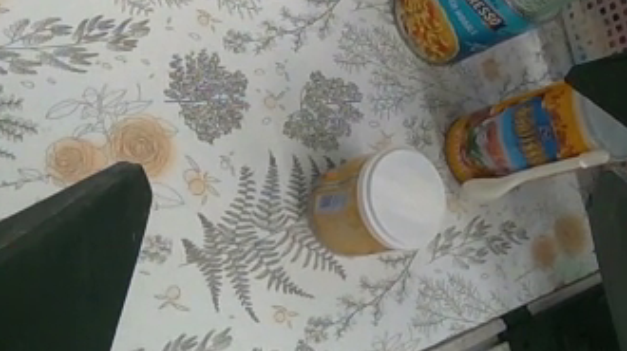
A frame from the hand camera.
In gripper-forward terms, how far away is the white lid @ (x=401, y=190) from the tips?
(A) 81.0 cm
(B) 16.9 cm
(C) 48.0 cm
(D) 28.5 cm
(B)

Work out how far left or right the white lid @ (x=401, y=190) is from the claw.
1.9 cm to the right

